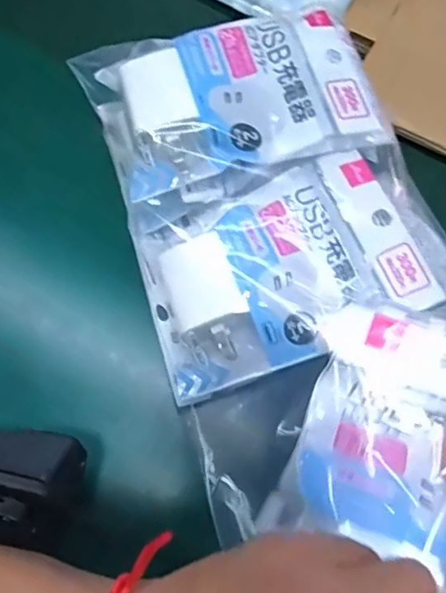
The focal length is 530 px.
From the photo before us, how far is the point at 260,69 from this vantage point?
27.9cm

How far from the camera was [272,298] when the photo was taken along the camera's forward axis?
25.9cm

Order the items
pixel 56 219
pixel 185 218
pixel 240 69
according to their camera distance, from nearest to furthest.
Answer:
pixel 240 69, pixel 185 218, pixel 56 219

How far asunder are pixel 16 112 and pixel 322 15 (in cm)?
46.9

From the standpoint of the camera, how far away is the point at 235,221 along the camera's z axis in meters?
0.281

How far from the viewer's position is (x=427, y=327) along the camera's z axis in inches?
8.83

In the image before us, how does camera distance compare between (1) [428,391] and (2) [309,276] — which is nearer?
(1) [428,391]

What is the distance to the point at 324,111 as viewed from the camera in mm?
267

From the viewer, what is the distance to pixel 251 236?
275 mm

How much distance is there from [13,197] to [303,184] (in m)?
0.542

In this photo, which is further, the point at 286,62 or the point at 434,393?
the point at 286,62

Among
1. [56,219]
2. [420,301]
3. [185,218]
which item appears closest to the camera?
[420,301]

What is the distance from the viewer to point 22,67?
608 millimetres

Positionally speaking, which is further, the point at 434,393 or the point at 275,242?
the point at 275,242

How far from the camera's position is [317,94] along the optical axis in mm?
270

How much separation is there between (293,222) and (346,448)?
11.6 centimetres

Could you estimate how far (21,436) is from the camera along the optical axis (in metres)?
0.216

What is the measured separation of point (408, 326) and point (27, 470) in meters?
0.163

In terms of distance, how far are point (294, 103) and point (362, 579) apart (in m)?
0.214

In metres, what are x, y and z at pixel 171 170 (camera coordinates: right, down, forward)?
(-0.026, -0.065, 0.270)

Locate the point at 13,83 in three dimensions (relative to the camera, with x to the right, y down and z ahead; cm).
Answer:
(-24.6, -25.1, 61.6)

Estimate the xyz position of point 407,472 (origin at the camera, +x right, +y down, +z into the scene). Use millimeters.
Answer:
(78, 74, 224)

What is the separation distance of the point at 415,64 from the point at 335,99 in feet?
0.586
